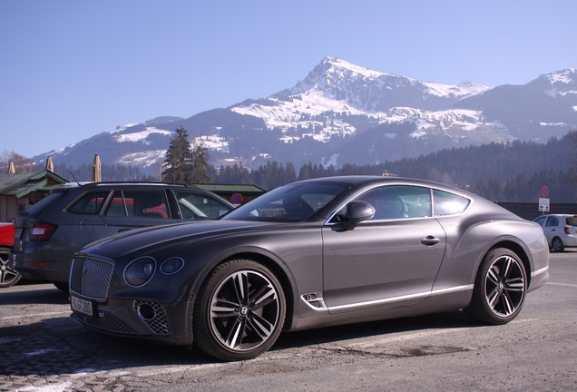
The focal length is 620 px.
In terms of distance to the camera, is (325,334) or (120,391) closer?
(120,391)

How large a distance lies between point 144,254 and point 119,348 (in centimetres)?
99

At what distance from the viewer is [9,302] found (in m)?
7.80

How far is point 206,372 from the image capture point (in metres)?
4.34

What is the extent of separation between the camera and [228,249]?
15.2 feet

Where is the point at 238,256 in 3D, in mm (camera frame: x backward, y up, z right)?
(-4719, -462, -386)

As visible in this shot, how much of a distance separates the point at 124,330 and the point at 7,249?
606 cm

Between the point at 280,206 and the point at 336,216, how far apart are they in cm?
59

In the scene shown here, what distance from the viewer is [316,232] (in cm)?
507

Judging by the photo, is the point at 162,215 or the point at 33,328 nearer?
the point at 33,328

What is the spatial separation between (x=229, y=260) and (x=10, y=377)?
66.5 inches

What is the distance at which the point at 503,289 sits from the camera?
6.21 metres

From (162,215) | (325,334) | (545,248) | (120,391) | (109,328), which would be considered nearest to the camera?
(120,391)

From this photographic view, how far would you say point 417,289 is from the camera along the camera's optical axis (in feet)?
18.3

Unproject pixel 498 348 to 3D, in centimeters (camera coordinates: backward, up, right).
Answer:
(-516, -128, 176)

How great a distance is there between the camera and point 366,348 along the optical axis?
16.8 feet

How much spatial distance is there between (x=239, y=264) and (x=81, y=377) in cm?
134

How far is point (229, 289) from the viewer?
15.3 feet

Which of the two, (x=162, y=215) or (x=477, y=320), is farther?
(x=162, y=215)

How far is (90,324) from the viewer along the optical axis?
188 inches

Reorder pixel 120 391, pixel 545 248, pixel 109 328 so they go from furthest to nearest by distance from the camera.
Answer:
pixel 545 248
pixel 109 328
pixel 120 391

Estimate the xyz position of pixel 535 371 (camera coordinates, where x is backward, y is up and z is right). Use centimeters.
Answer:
(-442, -126, 177)

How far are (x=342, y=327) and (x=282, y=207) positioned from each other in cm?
141
